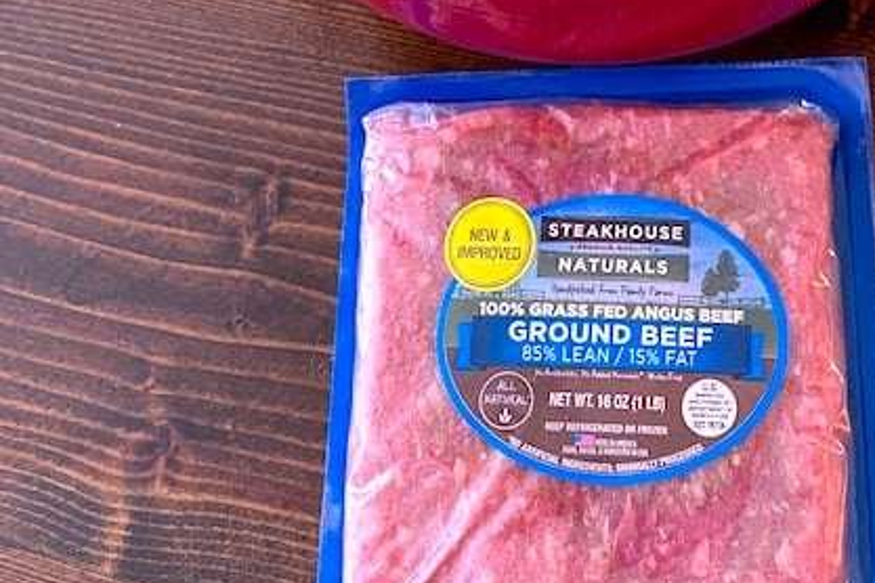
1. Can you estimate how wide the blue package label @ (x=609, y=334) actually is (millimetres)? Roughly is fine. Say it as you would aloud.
One hundred millimetres.
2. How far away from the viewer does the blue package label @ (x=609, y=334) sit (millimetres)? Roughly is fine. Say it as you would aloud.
Six hundred forty-nine millimetres.
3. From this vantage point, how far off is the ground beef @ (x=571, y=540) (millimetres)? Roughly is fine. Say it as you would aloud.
Six hundred twenty-eight millimetres.
